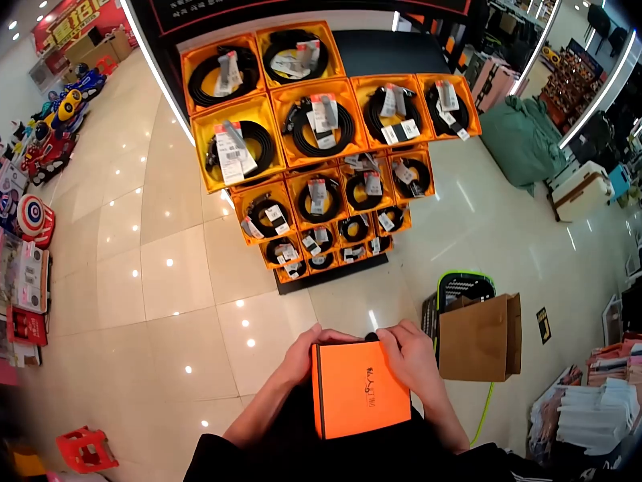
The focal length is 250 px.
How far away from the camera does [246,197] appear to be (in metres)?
0.647

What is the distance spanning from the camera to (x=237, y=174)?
403mm

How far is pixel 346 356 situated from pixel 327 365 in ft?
0.100

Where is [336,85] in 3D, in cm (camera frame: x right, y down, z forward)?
(3.1, -29.2, 39.8)

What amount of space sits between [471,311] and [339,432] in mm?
669

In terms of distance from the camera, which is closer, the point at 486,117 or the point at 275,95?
the point at 275,95

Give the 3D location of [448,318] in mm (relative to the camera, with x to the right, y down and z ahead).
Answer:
(502, 303, 847)

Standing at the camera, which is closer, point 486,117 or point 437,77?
point 437,77

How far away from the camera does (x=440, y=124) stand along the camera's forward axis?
0.437 metres

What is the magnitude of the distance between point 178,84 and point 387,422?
0.675 metres

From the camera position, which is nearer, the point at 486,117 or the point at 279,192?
the point at 279,192

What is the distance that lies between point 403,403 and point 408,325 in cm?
13.1

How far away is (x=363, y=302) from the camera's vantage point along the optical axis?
1.306 m

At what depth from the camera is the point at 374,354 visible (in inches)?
13.32

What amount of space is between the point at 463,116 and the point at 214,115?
1.729ft

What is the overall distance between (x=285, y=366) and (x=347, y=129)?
42.0cm

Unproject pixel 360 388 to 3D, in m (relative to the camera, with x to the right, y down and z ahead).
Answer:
(0.059, 0.215, 0.312)

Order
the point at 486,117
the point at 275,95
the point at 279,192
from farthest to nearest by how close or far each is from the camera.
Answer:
the point at 486,117 → the point at 279,192 → the point at 275,95

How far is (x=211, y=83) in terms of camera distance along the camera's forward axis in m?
0.380

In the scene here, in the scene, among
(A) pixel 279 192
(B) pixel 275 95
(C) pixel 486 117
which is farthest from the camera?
(C) pixel 486 117

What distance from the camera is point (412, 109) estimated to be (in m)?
0.429

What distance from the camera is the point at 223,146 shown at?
0.381 m

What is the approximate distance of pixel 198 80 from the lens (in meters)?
0.346
